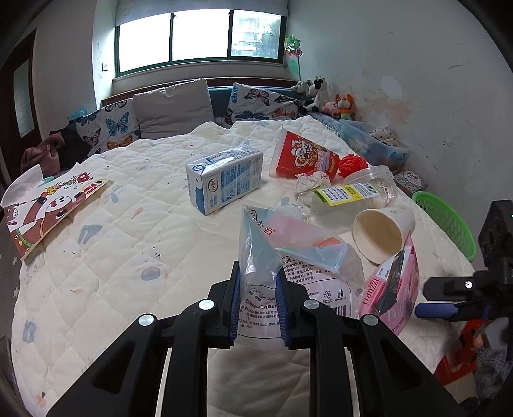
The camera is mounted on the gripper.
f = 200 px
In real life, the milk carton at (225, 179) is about 114 mm long.
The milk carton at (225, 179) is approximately 73 mm in width.
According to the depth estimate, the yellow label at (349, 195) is 226 mm from the camera.
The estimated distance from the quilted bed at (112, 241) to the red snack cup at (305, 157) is 321 mm.
